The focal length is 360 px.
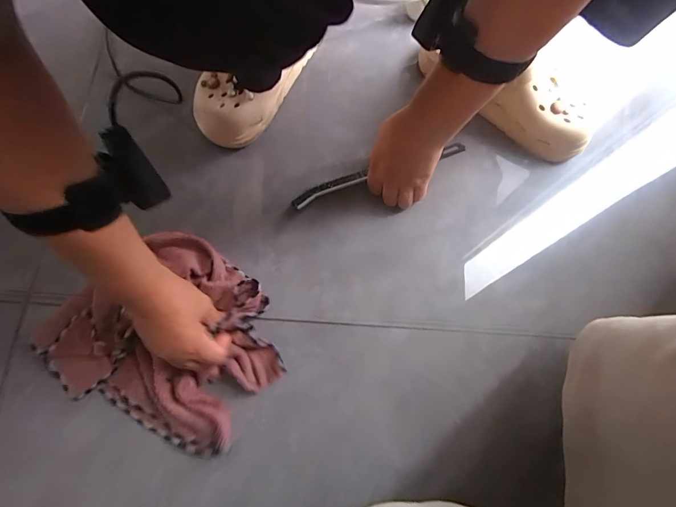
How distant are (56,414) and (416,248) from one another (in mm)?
455

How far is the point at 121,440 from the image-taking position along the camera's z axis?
397 mm

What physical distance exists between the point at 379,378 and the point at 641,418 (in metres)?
0.230

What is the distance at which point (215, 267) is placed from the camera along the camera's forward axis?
0.417 metres

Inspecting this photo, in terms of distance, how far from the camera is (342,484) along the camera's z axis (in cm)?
37.6

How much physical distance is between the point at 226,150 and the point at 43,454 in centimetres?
40.5

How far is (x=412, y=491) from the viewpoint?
0.368 metres

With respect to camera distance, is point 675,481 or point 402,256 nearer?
point 675,481

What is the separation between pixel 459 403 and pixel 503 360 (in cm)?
6.9

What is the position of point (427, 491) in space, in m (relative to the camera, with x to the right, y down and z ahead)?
(0.092, 0.245, 0.368)

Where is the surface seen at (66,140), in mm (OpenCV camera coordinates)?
(-189, -79, 250)

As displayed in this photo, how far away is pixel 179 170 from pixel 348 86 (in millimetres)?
262

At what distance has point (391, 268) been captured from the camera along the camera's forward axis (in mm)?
445

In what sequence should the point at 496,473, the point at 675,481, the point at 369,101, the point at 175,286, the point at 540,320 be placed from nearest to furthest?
the point at 675,481
the point at 175,286
the point at 496,473
the point at 540,320
the point at 369,101

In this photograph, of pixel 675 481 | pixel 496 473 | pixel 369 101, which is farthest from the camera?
pixel 369 101

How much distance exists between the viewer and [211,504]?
1.242 feet

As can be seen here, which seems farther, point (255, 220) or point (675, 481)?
point (255, 220)

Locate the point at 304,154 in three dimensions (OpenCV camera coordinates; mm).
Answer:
(-46, -134, 483)

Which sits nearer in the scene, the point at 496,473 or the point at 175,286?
the point at 175,286

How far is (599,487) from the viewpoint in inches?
10.89

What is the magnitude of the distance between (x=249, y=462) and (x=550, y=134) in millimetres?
526

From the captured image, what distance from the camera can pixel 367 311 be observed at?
43.2 centimetres

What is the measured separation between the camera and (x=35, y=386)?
402 millimetres
